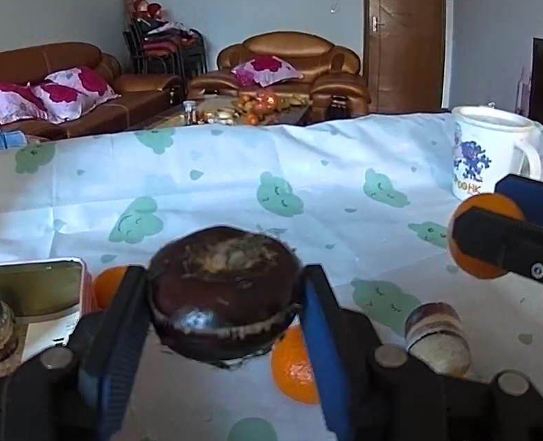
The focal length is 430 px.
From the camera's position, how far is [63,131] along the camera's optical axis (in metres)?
2.157

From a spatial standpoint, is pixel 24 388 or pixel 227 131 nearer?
pixel 24 388

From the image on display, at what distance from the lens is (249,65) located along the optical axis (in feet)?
11.562

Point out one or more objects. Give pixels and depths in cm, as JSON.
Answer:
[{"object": "dark round fruit", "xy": [226, 295], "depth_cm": 10.1}]

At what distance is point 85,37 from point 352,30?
2.688m

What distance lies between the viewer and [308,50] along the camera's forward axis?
12.235ft

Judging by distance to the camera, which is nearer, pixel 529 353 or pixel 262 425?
pixel 262 425

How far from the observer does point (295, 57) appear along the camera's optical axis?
3730 millimetres

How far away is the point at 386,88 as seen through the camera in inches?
165.12

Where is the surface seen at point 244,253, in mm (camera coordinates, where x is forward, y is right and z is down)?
(112, -7, 9)

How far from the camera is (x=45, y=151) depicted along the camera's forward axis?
0.395m

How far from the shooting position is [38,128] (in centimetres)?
195.6

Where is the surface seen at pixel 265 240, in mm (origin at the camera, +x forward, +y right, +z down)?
(117, -2, 6)

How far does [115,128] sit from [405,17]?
3.126 meters

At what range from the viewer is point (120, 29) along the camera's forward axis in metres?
4.019

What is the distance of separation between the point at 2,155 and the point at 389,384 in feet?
1.450

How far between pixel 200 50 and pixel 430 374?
14.622 feet

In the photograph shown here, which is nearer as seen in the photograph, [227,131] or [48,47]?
[227,131]
